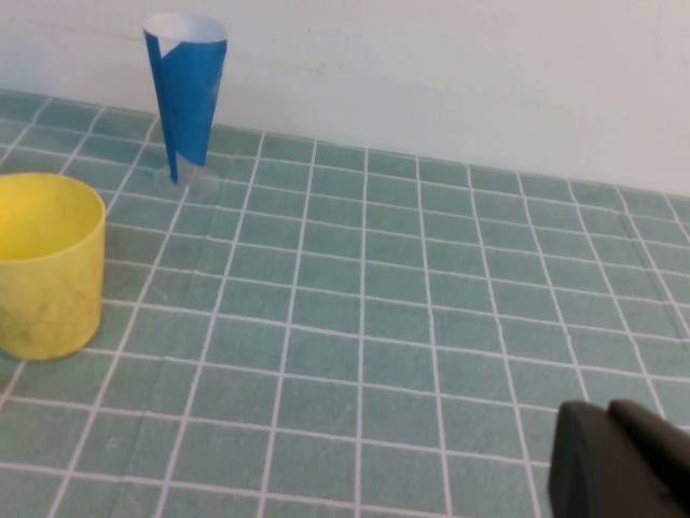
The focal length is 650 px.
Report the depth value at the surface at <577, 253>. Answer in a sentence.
The surface at <577, 253> sits about 57.1 cm away.
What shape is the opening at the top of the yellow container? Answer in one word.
Round
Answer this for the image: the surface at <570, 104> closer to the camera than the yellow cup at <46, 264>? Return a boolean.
false
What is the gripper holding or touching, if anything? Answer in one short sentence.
The gripper doesn't appear to be holding or touching anything.
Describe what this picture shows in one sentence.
A yellow cup and a blue and white cone-like object stand on a green surface marked with a grid of white lines, with a pale wall behind and part of a dark gripper in the lower right corner.
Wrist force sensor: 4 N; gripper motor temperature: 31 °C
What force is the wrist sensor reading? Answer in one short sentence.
The wrist force sensor reads 4 N.
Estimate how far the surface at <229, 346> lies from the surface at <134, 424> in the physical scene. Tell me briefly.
Roughly 7.9 cm.
